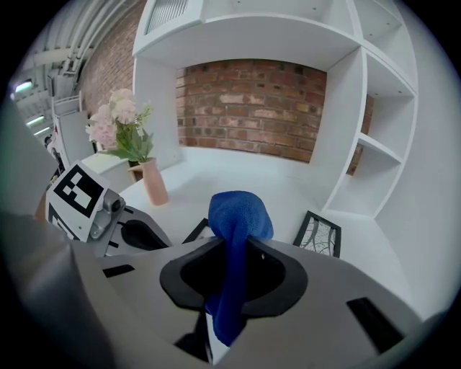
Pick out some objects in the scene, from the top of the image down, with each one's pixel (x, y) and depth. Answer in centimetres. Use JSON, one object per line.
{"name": "pink vase", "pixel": [153, 182], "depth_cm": 24.9}
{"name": "black picture frame", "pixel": [204, 223], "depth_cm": 23.0}

